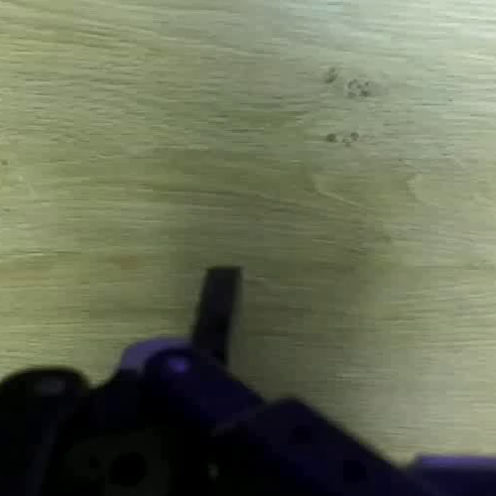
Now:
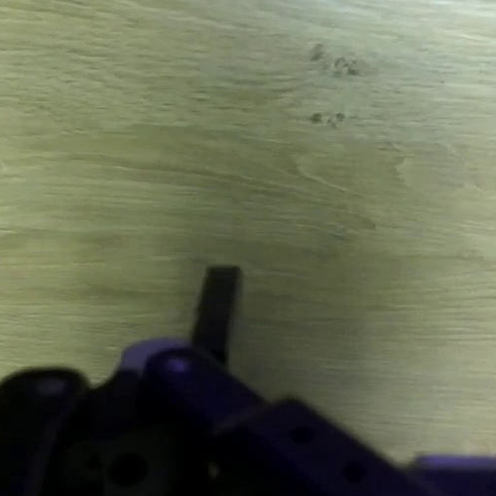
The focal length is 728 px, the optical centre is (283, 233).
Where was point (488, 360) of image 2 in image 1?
out of view
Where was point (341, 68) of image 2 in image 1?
[354, 90]
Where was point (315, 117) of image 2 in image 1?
[330, 137]
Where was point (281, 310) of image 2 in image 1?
[301, 321]
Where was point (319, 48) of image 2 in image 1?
[333, 71]
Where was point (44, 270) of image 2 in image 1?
[72, 290]
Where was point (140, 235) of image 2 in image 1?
[164, 254]
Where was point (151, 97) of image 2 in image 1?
[172, 122]
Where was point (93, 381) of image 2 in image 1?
on the gripper
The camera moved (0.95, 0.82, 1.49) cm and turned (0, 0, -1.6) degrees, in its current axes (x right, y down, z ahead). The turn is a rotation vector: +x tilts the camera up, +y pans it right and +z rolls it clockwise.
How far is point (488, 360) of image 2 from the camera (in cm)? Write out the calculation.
Match in image 1: out of view, so can't triangulate
Depth by eye ≈ 38.0 cm
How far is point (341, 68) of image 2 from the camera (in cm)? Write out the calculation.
Match in image 1: (354, 90)
Lens distortion: small
Corrected for the turn = (354, 90) rotated by (0, 0, 1.6) degrees = (358, 92)
Shift in y = 92 - 68 = 24 px
Pixels from centre = 92 - 233 = -141 px
Depth = (focal length · move down - pixels from centre · move ahead) / shift = (728 · 0.82 - (-141) · 1.49) / 24 = (596.96 - (-210.09)) / 24 = 807.05 / 24 = 33.6 cm
